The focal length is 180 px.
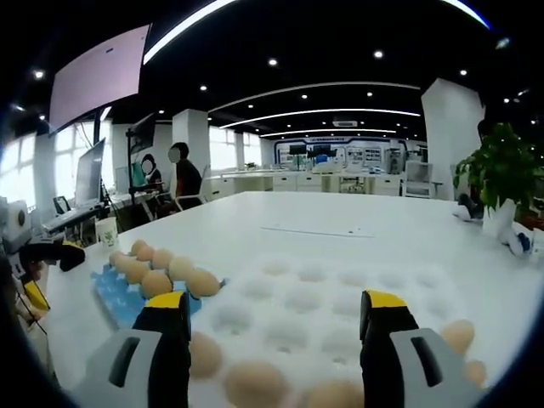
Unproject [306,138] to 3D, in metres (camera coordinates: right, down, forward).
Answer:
(1.062, -2.428, 5.663)

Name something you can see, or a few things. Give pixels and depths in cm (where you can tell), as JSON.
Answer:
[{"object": "white tray", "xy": [340, 293], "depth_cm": 17.5}, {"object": "blue egg tray", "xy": [118, 289]}]

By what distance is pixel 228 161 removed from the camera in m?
5.663

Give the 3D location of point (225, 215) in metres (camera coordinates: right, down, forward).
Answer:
(-0.177, 0.017, 0.629)

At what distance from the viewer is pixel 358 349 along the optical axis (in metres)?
0.099

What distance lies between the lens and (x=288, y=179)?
2.771 m

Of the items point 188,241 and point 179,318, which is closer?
point 179,318

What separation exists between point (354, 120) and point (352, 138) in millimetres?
704

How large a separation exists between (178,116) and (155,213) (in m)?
3.179

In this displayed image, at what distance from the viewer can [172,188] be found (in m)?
2.430

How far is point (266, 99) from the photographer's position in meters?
4.105

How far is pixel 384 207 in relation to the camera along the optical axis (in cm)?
61.7

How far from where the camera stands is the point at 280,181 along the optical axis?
9.293ft

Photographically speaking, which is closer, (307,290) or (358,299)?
(358,299)

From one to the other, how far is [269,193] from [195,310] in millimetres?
924

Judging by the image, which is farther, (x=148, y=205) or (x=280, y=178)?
(x=280, y=178)

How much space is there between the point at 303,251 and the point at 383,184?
245.8 cm

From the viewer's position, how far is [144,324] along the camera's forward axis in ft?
0.187
